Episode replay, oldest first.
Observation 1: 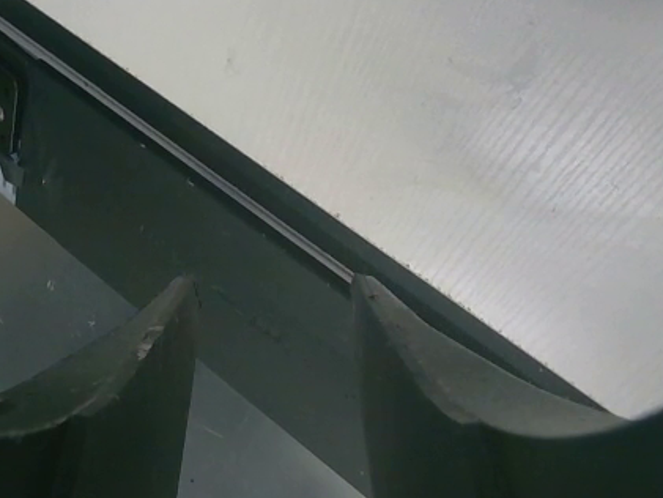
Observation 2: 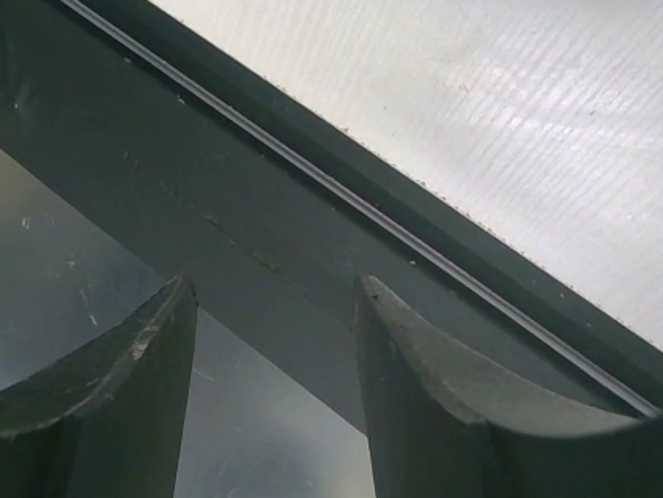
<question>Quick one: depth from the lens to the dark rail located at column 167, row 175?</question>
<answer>Approximately 14.0 inches.</answer>
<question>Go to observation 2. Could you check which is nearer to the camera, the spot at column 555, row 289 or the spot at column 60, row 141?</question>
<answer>The spot at column 555, row 289.</answer>
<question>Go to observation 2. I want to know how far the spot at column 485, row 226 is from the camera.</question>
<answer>Approximately 11.5 inches.</answer>
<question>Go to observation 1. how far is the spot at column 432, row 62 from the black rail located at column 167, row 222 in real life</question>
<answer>Approximately 7.9 inches.</answer>
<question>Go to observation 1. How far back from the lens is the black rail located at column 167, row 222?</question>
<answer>Approximately 15.2 inches.</answer>
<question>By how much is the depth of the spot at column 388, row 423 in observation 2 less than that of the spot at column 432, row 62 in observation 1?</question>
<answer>6.3 inches.</answer>
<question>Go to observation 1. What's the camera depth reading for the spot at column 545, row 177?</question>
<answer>Approximately 10.6 inches.</answer>
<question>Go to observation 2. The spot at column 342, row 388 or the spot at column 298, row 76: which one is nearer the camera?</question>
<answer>The spot at column 298, row 76.</answer>
